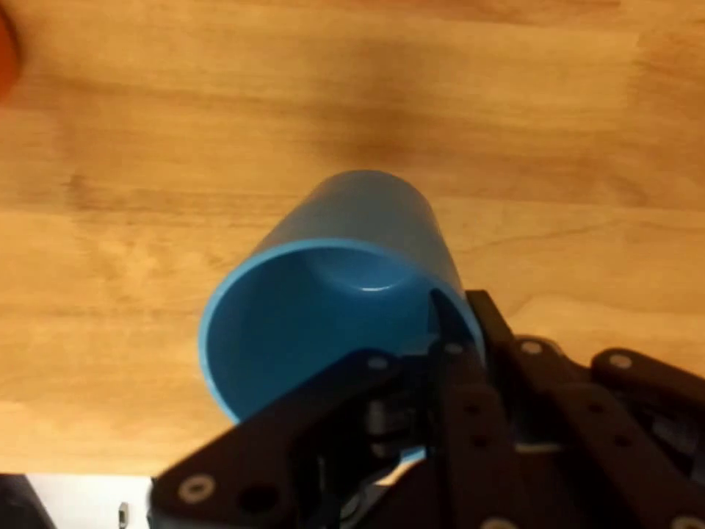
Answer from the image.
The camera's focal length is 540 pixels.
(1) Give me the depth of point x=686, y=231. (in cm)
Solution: ~25.7 cm.
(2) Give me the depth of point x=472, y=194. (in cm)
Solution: ~24.9 cm.
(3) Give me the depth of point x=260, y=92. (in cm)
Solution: ~22.7 cm.
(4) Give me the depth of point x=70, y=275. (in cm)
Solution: ~28.2 cm.
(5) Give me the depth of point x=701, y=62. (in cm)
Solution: ~21.4 cm.
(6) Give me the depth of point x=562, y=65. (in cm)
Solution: ~21.7 cm.
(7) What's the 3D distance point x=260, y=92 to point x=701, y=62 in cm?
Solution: ~18.0 cm.
